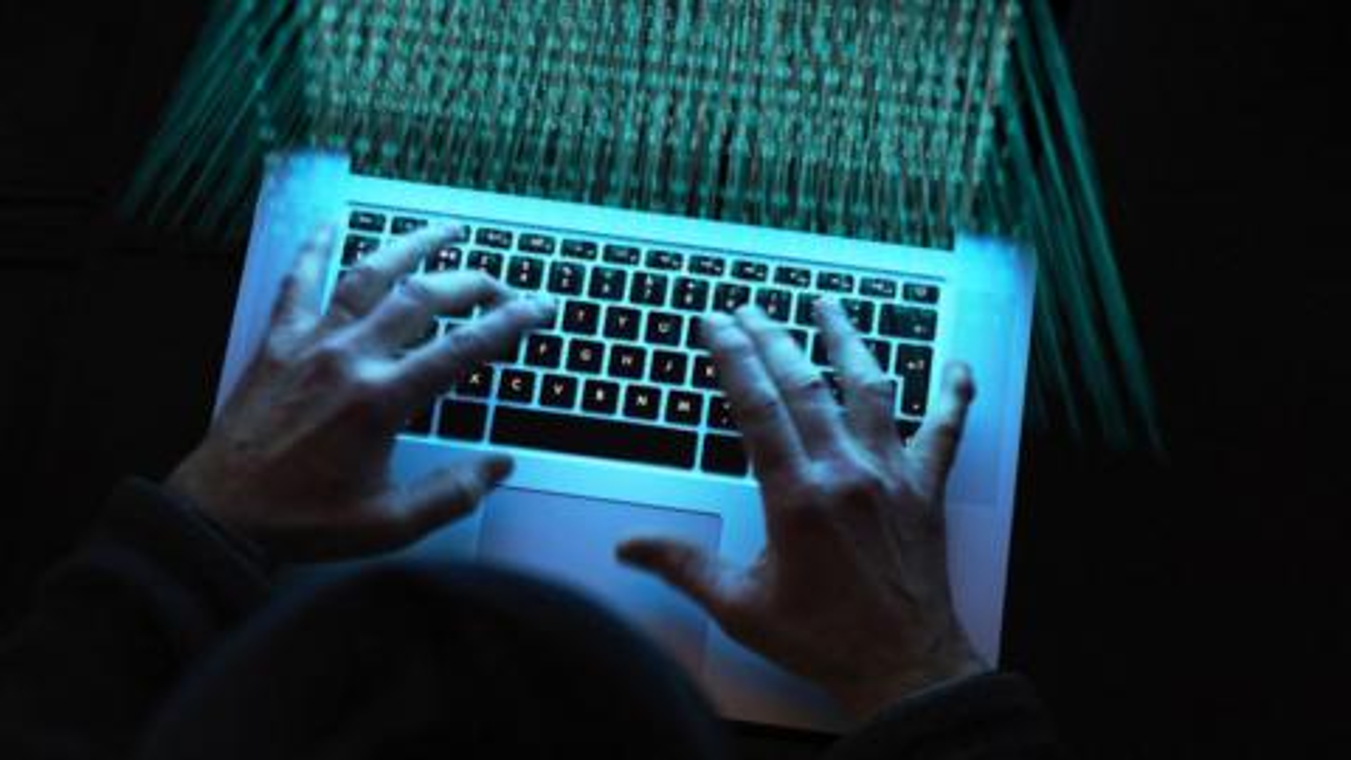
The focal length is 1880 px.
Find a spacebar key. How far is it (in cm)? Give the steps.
Location: (592, 437)
Edge pixels: (493, 423), (693, 451)
Size in pixels = √((693 - 493)² + (451 - 423)²) = 202 px
Physical size ≈ 9.2 cm
Depth = focal length × physical size / size in pixels = 1880 × 9.2 / 202 = 85.6 cm
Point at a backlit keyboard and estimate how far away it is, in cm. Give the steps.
Location: (645, 339)
Edge pixels: (341, 266), (933, 350)
Size in pixels = √((933 - 341)² + (350 - 266)²) = 598 px
Physical size ≈ 27.5 cm
Depth = focal length × physical size / size in pixels = 1880 × 27.5 / 598 = 86.5 cm
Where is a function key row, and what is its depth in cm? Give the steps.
Location: (654, 257)
Edge pixels: (350, 223), (935, 291)
Size in pixels = √((935 - 350)² + (291 - 223)²) = 589 px
Physical size ≈ 27.3 cm
Depth = focal length × physical size / size in pixels = 1880 × 27.3 / 589 = 87.1 cm
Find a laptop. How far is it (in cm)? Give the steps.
Location: (662, 395)
Edge pixels: (246, 277), (1011, 479)
Size in pixels = √((1011 - 246)² + (479 - 277)²) = 791 px
Physical size ≈ 36.4 cm
Depth = focal length × physical size / size in pixels = 1880 × 36.4 / 791 = 86.5 cm
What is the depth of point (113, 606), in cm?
78.0
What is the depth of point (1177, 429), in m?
0.918
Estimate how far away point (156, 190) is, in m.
0.913
